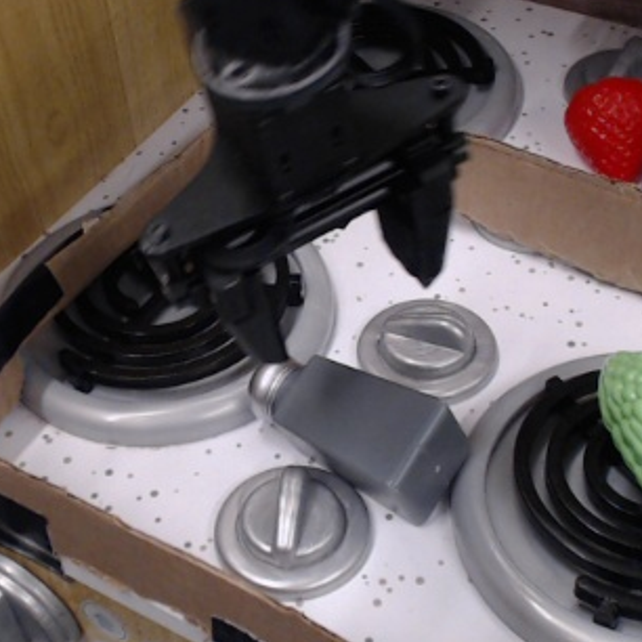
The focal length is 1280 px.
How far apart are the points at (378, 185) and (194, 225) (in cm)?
6.0
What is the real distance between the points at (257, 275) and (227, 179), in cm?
2.9
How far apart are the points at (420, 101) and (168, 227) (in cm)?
8.2
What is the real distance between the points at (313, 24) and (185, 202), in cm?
7.0
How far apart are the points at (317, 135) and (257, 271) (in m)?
0.045
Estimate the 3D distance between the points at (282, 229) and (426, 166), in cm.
4.6
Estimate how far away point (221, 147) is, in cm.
37.1
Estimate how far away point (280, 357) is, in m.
0.401
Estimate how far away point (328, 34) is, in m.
0.323
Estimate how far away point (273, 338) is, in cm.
39.1
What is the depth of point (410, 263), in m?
0.414
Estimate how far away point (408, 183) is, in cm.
37.5
